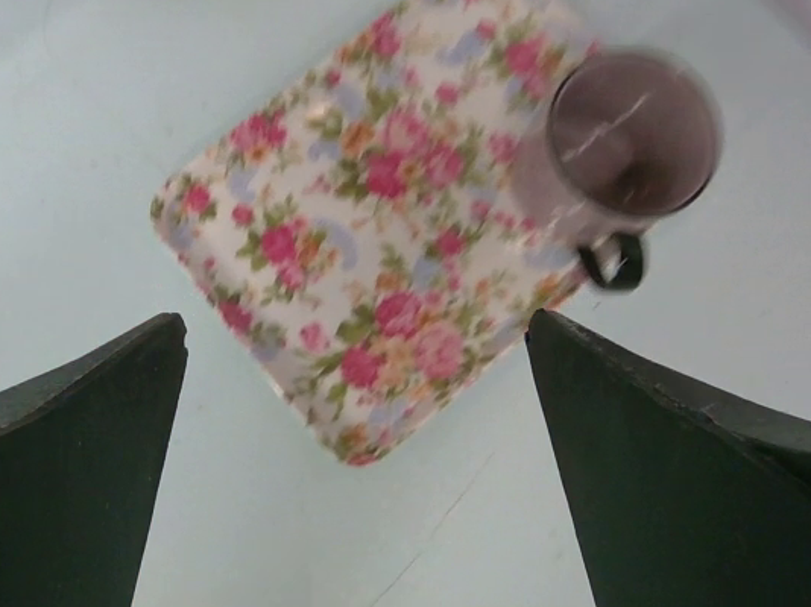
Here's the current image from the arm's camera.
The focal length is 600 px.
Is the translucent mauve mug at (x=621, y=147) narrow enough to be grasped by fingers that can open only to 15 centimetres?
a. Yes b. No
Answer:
a
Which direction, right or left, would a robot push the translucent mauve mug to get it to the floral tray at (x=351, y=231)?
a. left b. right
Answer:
a
